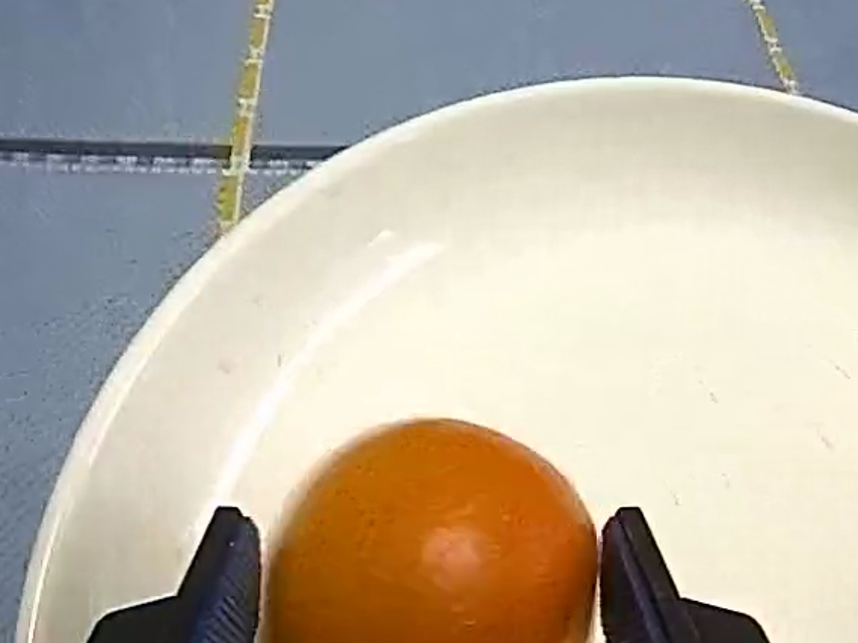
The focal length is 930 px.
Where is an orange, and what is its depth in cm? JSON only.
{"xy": [432, 595], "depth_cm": 10.3}
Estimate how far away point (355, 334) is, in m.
0.17
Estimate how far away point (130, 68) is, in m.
0.23
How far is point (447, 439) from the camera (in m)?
0.12
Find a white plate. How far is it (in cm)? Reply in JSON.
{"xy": [666, 236], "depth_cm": 20.0}
